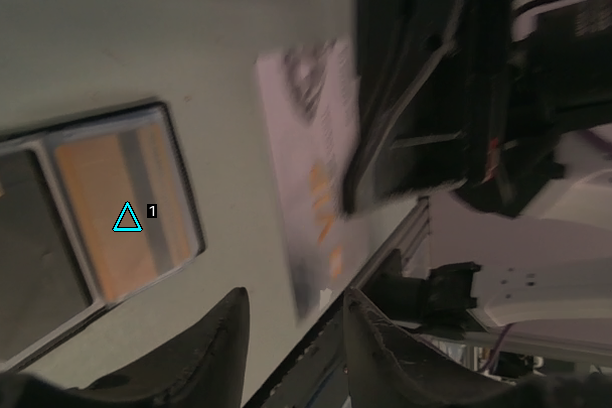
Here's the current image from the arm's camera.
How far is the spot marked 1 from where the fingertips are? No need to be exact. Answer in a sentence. The gap from the gripper tips to the spot marked 1 is around 137mm.
